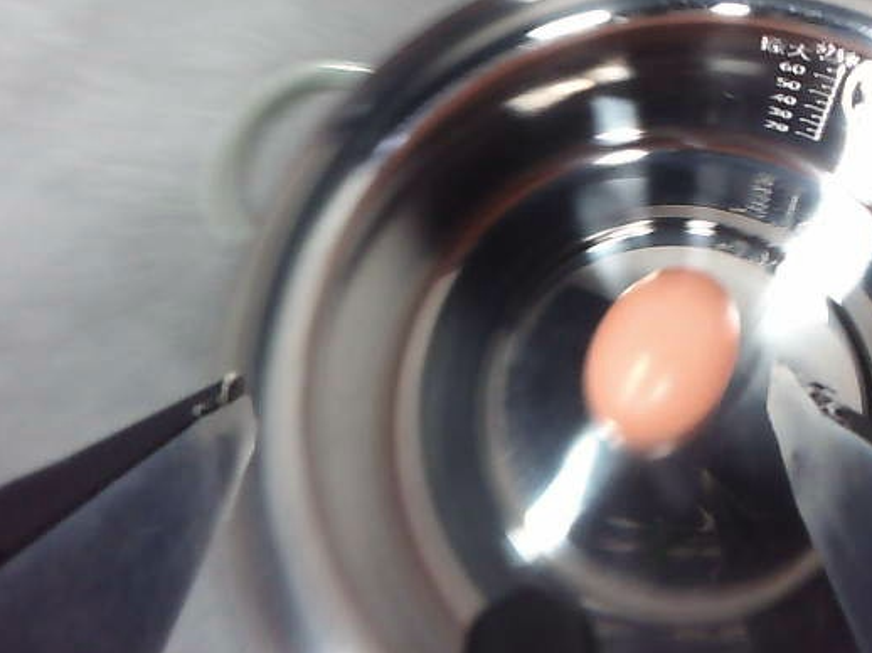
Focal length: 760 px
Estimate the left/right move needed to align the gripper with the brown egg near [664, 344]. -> right 4.3 cm
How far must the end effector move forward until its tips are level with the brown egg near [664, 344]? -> 8.2 cm
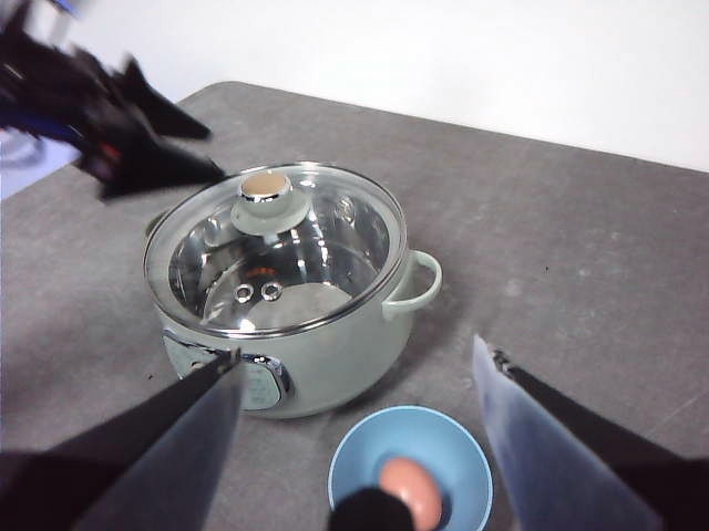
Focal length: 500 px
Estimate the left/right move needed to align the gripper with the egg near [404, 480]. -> right 3.2 cm
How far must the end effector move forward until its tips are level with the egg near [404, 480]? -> 18.4 cm
